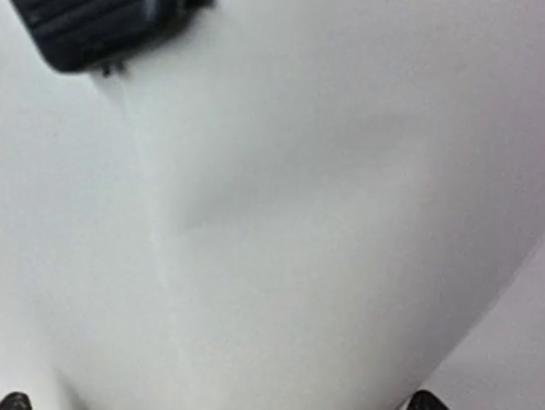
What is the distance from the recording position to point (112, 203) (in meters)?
0.06

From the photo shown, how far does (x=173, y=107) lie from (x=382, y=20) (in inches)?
0.88

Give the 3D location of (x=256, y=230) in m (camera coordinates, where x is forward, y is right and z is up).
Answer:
(0.063, -0.002, -0.003)

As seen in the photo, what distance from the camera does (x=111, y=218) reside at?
63 millimetres

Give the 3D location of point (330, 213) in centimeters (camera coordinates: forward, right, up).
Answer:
(6.6, 0.7, -0.1)

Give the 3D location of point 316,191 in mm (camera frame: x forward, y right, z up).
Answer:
(63, 5, 1)

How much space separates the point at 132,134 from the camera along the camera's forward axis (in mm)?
53

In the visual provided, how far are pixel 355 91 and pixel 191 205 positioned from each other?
0.067 ft

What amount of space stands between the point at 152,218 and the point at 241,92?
0.65 inches

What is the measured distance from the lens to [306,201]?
64 mm

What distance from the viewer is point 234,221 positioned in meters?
0.06

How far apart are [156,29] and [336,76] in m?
0.02

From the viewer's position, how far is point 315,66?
5.3 cm

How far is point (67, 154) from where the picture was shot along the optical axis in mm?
62

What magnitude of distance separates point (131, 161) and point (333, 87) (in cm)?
2.1

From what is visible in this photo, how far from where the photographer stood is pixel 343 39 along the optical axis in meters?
0.05

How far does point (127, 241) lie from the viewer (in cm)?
6.4
